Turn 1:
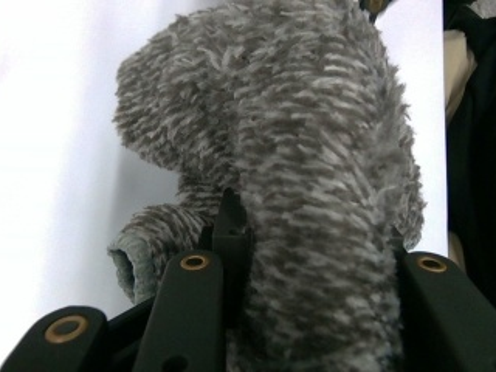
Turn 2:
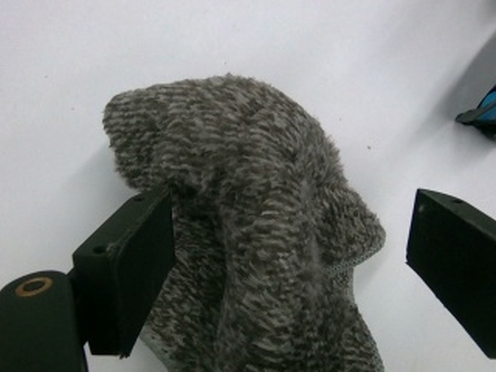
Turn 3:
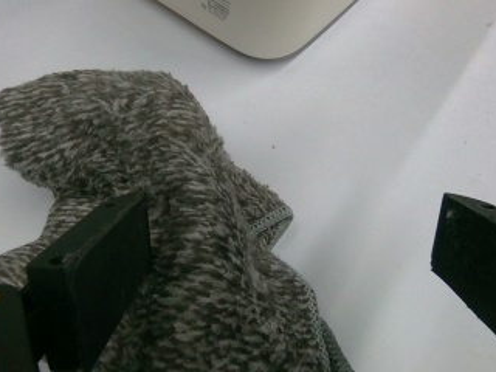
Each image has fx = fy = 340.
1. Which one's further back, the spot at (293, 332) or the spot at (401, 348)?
The spot at (401, 348)
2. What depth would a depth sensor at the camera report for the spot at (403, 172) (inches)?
About 7.6 in
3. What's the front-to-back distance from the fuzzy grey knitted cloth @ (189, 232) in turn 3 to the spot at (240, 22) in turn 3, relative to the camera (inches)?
About 5.3 in
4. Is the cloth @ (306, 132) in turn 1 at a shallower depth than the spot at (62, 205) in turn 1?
Yes
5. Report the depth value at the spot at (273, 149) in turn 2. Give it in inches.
About 4.1 in
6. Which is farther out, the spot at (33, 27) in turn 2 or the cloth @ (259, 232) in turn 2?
The spot at (33, 27) in turn 2
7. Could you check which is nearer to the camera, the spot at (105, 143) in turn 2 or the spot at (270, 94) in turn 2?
The spot at (270, 94) in turn 2
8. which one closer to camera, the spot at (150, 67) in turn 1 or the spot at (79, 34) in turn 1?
The spot at (150, 67) in turn 1
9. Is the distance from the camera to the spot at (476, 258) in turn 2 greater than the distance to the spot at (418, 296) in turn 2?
No
